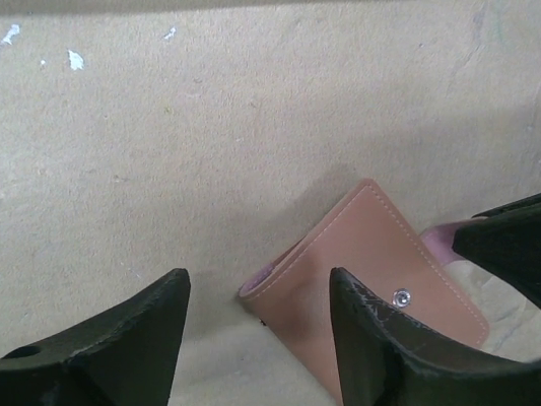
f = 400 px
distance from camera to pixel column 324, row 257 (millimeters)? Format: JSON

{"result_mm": 164}

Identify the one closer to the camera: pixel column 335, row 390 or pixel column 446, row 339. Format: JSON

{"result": "pixel column 446, row 339"}

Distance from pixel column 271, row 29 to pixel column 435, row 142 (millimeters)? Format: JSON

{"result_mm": 97}

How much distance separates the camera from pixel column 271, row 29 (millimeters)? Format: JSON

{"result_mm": 169}

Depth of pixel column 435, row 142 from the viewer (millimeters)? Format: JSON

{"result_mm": 195}

